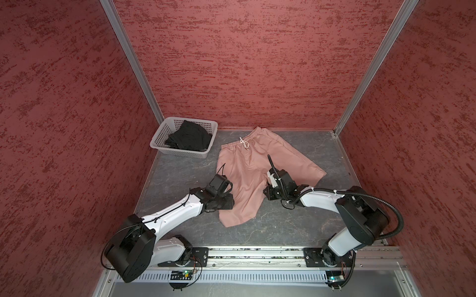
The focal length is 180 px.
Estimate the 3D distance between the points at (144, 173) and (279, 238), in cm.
80.5
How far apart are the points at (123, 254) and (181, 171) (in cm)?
62.3
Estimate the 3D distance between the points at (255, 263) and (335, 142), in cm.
88.5
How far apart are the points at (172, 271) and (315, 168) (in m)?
0.85
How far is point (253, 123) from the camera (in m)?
1.23
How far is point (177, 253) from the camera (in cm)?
61.8
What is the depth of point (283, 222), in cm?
85.3
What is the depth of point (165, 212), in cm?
49.2
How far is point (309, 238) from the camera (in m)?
0.81
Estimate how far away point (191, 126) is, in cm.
115.3
